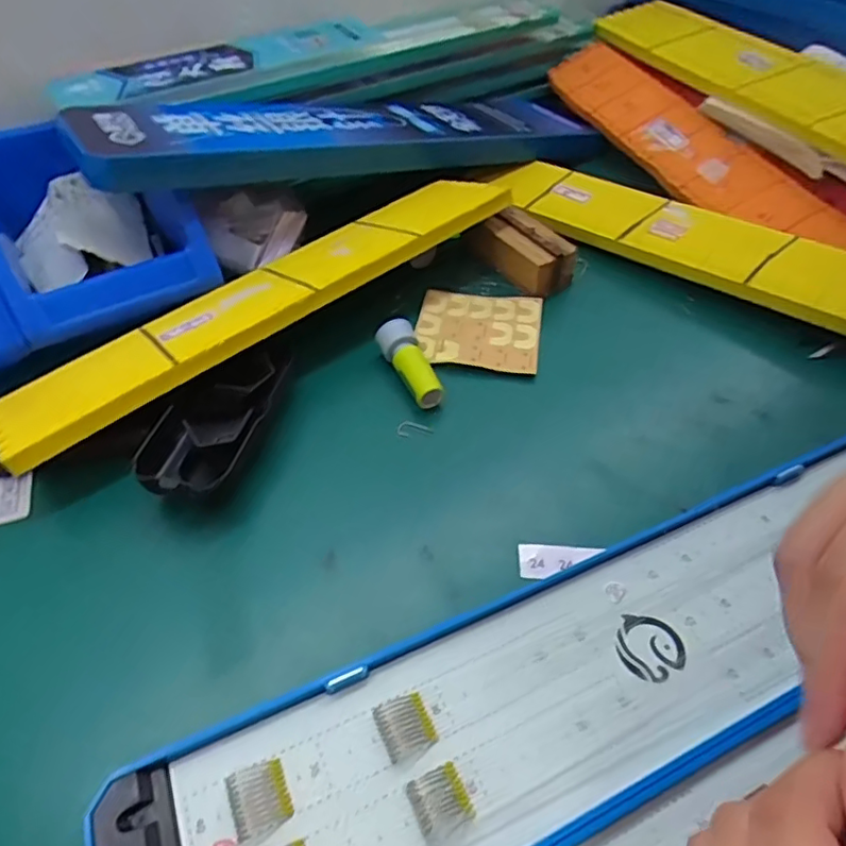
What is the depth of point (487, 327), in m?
0.411
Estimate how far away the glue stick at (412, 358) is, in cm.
37.8
